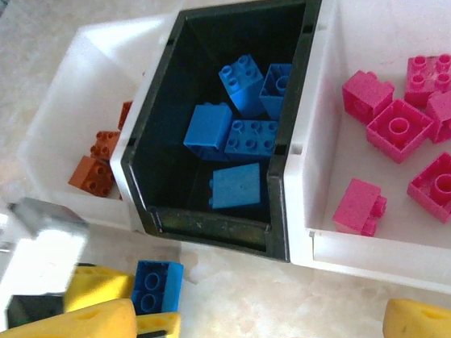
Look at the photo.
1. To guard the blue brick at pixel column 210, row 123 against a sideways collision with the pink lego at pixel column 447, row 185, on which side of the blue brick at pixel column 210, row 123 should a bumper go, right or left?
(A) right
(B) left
A
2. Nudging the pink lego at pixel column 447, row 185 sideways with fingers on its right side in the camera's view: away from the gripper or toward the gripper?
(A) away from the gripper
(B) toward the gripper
B
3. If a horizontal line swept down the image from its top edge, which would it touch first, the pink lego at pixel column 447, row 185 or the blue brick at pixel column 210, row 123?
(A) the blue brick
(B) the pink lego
A
